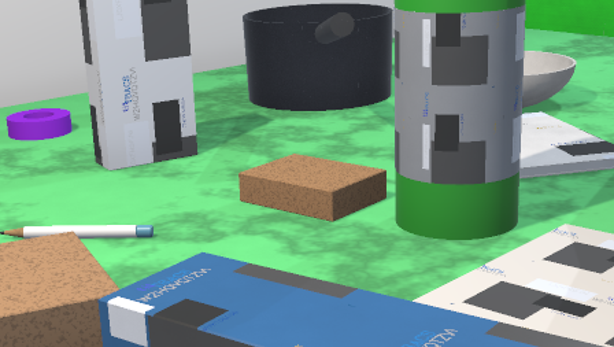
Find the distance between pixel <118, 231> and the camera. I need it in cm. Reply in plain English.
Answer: Its depth is about 74.1 cm.
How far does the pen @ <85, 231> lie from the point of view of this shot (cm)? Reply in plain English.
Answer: The depth is 74.3 cm.
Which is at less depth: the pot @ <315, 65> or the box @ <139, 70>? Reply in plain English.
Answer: It's the box.
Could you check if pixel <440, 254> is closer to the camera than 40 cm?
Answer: no
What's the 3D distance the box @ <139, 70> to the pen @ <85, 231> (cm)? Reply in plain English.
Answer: I'd say 22.1 cm.
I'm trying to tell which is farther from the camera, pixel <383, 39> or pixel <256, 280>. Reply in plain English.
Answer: Pixel <383, 39> sits farther back.
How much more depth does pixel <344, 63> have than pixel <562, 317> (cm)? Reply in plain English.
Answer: Pixel <344, 63> is 56.2 cm farther back.
